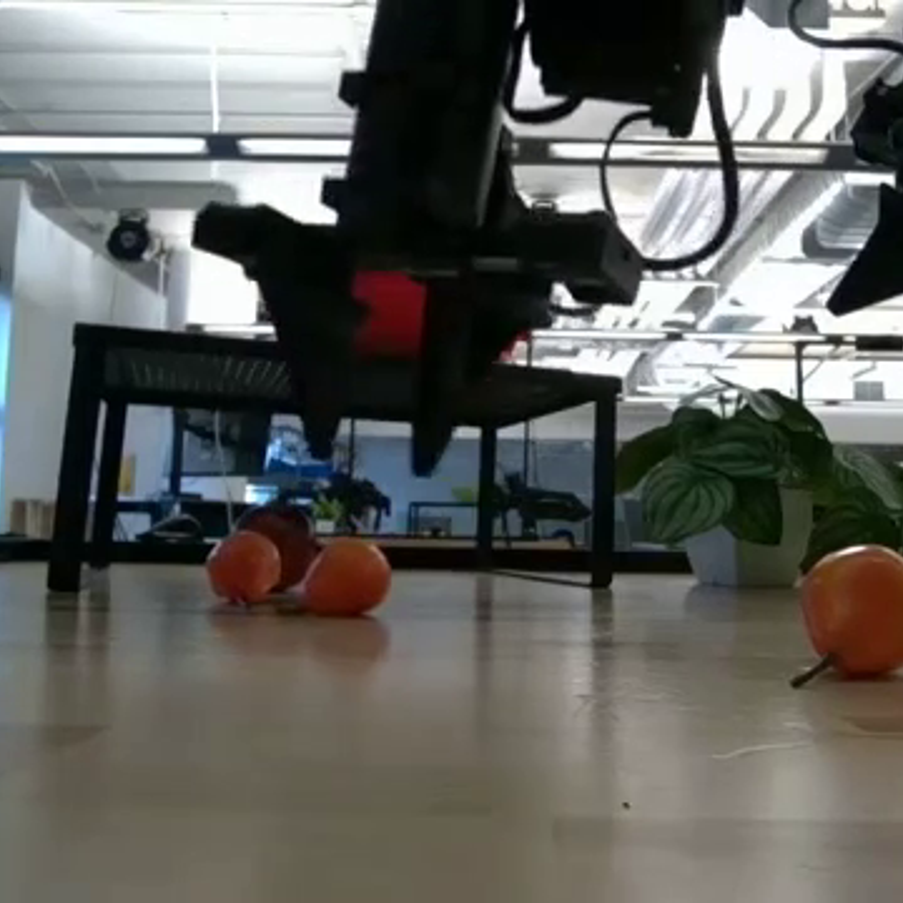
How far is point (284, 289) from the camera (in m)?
0.32
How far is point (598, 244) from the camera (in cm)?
26.0
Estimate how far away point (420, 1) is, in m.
0.30
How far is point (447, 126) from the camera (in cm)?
29.9
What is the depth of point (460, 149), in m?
0.30
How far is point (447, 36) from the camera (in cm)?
29.8
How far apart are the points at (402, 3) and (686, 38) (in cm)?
10.4
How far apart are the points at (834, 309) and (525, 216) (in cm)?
32.7
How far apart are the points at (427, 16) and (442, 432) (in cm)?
15.2
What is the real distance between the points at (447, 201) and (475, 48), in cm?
5.8
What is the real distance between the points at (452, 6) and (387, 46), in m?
0.03
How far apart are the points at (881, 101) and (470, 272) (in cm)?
34.1
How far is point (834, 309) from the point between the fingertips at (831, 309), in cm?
0.5
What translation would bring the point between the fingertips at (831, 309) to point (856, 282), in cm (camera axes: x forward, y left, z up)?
-1.5, -1.0, 1.5
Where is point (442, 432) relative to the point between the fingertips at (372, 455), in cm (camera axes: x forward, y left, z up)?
-1.4, -2.9, 0.9
